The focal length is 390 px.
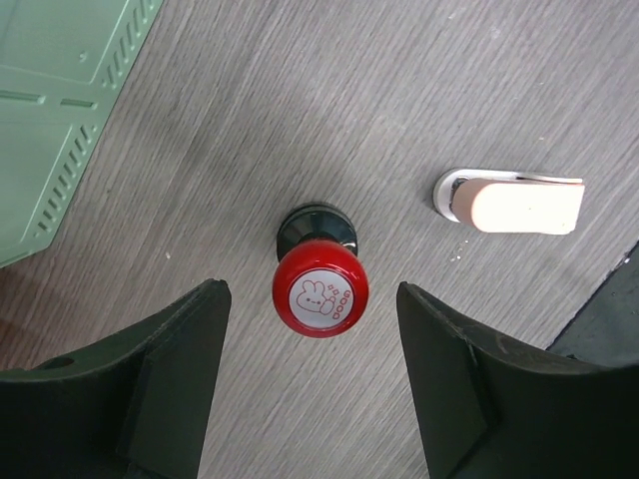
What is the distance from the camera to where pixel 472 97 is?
0.626ft

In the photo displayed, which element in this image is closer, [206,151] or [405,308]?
[405,308]

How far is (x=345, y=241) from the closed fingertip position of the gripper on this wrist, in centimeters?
4.6

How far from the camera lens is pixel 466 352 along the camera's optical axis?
0.083m

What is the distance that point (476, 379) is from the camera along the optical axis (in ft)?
0.254

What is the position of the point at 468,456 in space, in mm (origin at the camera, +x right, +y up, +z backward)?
(31, -46, -82)

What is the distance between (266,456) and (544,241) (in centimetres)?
21.2

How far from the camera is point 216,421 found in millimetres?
239

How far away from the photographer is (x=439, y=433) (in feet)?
0.329

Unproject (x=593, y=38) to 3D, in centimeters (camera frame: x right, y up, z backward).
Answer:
(13.0, 9.7, -18.5)

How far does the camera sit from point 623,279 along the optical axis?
220 millimetres

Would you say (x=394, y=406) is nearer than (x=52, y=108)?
No

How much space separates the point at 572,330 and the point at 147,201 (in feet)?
0.820

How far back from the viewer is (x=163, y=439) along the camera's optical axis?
88mm

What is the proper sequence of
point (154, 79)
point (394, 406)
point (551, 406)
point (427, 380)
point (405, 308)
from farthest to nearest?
point (394, 406)
point (154, 79)
point (405, 308)
point (427, 380)
point (551, 406)

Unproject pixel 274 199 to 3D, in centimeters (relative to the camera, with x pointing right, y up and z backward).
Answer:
(-2.4, 2.2, -20.2)

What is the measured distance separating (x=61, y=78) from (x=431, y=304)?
5.96 inches

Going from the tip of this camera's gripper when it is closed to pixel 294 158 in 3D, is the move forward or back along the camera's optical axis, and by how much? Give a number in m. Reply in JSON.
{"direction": "forward", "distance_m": 0.047}

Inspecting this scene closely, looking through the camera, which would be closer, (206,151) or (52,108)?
(52,108)

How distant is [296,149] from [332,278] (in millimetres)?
86

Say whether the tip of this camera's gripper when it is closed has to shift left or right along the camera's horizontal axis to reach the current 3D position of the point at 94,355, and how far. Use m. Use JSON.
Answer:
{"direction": "left", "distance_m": 0.041}

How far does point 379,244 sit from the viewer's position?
0.211 m

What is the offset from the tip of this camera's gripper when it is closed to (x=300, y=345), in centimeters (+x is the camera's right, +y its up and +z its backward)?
(-0.8, -4.2, -7.7)

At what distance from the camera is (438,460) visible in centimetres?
10.2

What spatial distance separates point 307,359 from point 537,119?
178mm

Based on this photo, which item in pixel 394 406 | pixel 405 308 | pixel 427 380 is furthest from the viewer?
pixel 394 406

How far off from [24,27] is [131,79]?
72mm
